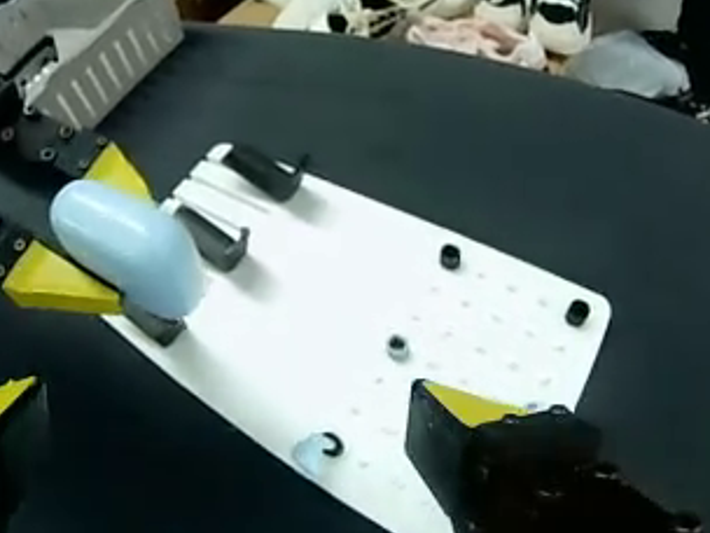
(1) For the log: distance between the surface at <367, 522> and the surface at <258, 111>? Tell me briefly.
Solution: It comes to 31.8 centimetres.
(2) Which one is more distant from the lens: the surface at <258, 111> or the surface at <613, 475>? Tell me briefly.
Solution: The surface at <258, 111> sits farther back.
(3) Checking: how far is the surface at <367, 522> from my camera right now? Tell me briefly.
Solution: About 22.3 centimetres.
